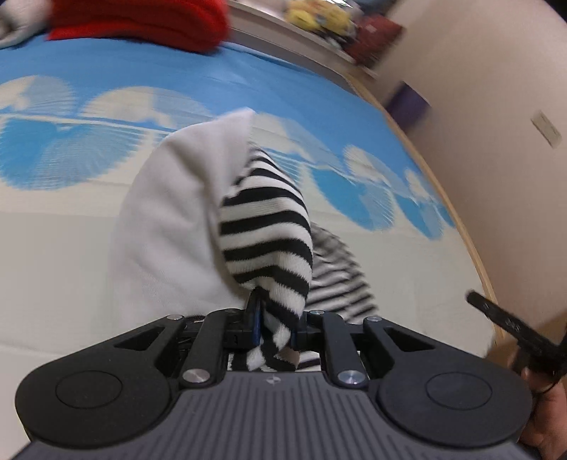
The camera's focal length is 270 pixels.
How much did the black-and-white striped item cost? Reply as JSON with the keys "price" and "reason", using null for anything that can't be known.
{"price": null, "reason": "The photo doesn't show what the striped item cost."}
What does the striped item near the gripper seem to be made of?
It seems to be made of soft fabric.
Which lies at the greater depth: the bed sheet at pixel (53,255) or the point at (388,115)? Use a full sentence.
In this photo, of the bed sheet at pixel (53,255) and the point at (388,115), the more distant one is the point at (388,115).
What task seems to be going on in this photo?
Someone seems to be handling or folding laundry on a bed using grippers.
